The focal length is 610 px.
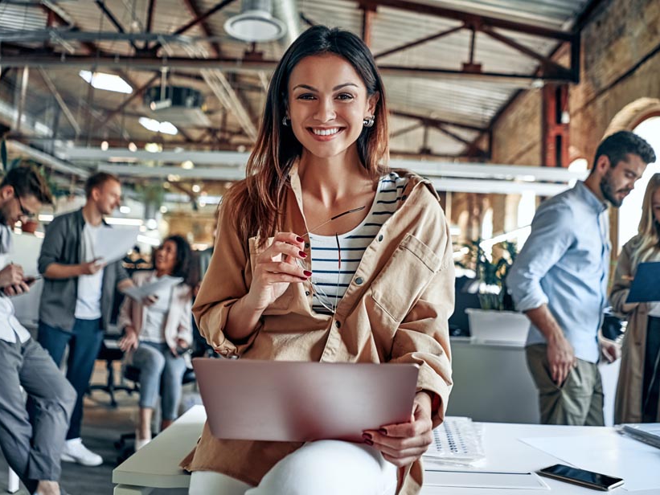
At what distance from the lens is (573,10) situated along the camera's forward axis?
7389 millimetres

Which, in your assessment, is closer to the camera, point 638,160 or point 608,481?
point 608,481

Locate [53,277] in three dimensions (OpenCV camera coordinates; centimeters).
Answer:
(-167, 18, 369)

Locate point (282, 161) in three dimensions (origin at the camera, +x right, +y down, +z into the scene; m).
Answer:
(-0.11, -0.21, 1.48)

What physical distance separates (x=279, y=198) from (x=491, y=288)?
2.96m

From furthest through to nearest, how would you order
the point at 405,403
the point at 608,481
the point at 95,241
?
the point at 95,241 → the point at 608,481 → the point at 405,403

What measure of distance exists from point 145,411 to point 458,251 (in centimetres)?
285

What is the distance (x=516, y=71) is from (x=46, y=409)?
26.2ft

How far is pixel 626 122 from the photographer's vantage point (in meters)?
6.61

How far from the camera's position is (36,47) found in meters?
8.49

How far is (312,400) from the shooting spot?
1024mm

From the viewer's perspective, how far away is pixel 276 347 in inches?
50.0

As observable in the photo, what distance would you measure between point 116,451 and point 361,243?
137 inches

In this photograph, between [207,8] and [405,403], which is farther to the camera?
[207,8]

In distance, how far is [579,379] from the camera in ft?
8.03

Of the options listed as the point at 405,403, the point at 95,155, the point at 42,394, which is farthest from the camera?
the point at 95,155

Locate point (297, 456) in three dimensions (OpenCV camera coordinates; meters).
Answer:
(-0.05, 0.34, 0.99)

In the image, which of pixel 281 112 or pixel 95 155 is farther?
pixel 95 155

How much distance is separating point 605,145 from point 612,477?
174cm

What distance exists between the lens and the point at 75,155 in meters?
6.49

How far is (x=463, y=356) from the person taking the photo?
3545 millimetres

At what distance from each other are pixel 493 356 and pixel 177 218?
1748cm

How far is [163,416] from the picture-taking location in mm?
4124
